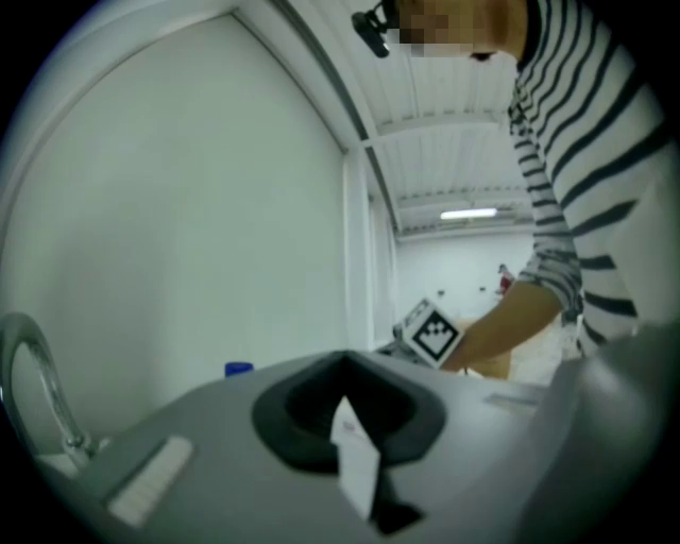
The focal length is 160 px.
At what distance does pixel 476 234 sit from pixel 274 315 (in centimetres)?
466.2

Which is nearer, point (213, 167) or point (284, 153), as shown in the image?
point (213, 167)

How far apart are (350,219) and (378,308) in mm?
1210

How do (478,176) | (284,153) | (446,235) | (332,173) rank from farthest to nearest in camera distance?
1. (446,235)
2. (478,176)
3. (332,173)
4. (284,153)

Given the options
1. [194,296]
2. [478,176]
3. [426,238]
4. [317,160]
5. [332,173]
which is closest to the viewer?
[194,296]

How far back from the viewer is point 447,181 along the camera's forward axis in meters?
2.013

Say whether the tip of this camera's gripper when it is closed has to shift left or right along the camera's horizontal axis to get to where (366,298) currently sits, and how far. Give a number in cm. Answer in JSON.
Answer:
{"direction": "right", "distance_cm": 18.0}

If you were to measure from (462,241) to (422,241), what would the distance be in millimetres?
1029

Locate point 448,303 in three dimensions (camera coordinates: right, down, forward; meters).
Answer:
(2.566, 0.711, 3.360)

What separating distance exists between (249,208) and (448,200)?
3.000 metres

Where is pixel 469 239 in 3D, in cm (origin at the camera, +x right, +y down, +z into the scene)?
(318.1, -84.1, 331.9)

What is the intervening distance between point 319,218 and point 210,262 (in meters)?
0.668

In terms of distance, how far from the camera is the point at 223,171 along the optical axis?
39.0 centimetres

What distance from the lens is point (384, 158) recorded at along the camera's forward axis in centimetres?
157.2

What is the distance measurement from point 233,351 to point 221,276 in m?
0.220

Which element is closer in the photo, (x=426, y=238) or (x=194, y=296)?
(x=194, y=296)

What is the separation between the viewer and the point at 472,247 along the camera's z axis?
327.5 cm

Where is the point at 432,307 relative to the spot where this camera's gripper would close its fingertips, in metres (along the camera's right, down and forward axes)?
(0.114, -0.008, 0.083)

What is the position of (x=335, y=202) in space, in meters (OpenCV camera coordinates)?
(-0.040, -0.534, 1.144)

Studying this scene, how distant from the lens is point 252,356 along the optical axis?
1.473ft

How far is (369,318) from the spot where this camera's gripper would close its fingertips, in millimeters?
1122

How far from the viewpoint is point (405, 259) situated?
3.877m

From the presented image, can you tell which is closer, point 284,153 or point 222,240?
point 222,240

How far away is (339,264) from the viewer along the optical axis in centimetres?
113.8

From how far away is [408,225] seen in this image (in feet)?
11.847

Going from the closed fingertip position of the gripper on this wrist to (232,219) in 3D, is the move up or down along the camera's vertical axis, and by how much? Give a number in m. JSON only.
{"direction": "up", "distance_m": 0.222}

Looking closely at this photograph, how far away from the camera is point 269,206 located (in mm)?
574
